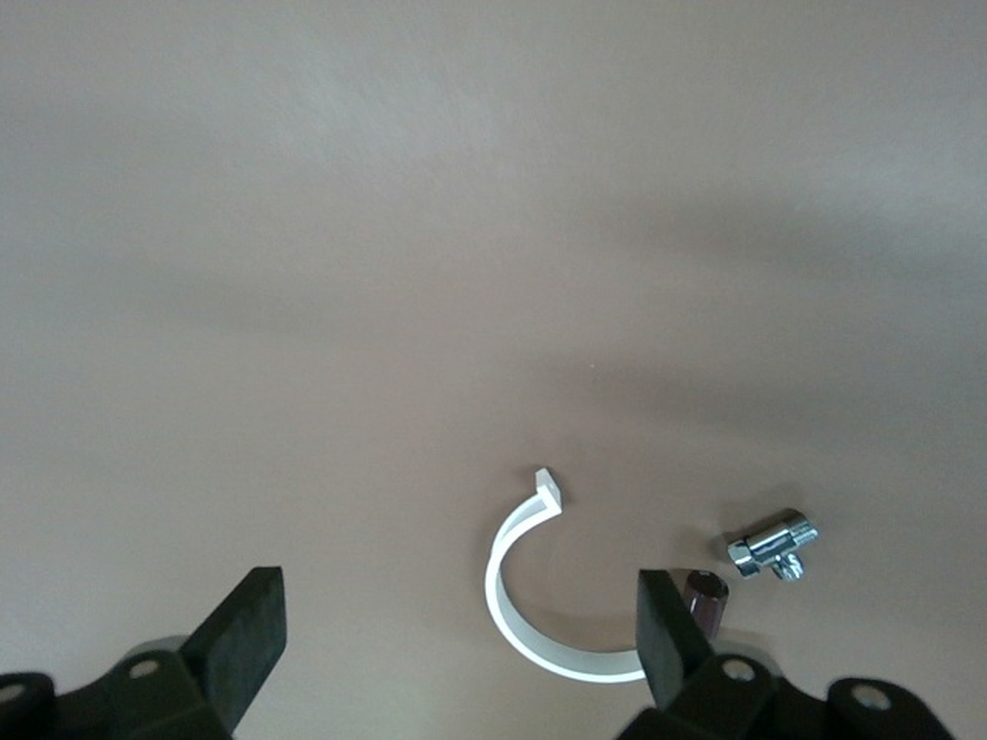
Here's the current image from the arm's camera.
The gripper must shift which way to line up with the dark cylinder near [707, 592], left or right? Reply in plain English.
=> I'm going with right.
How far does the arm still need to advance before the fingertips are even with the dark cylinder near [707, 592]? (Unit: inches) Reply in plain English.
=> Around 9.7 inches to go.
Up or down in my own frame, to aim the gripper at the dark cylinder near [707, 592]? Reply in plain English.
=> Move down.
